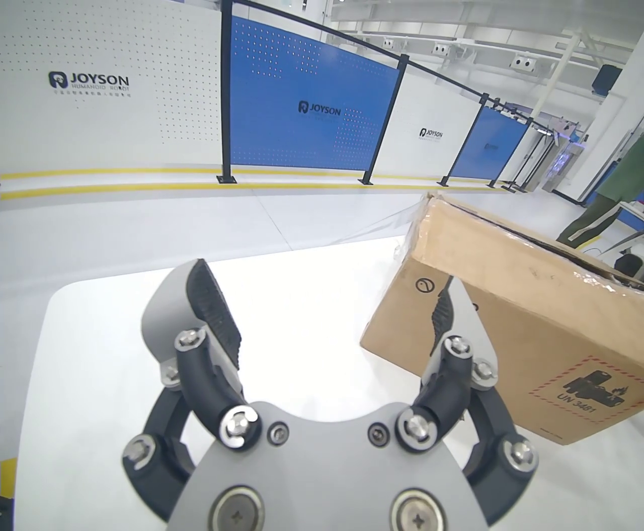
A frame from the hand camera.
Query: What is the distance between the camera and the spot at <336, 191>? I need it in inches.
Result: 86.8 inches
Query: What's the distance to the spot at <190, 165> from the camera position? I need it in inches.
Result: 67.6 inches
Query: Could you check if the spot at <431, 213> is closer to the camera than 20 inches? Answer yes or no.
Result: yes
Query: Tell me the distance between the camera and the spot at <499, 328>. I need it in inches.
Result: 8.9 inches
Query: Does the spot at <556, 445> fall at a range of less than 5 inches from the camera? Answer yes or no.
Result: no
Query: Okay, the spot at <528, 326> versus the spot at <529, 101>: which one's closer to the camera?
Result: the spot at <528, 326>
Query: how far between the spot at <431, 213> and the spot at <190, 165>
I need it in inches.
Result: 76.0 inches
Query: Straight-line distance, the spot at <556, 445> to the spot at <336, 191>? I need it in inches.
Result: 84.2 inches
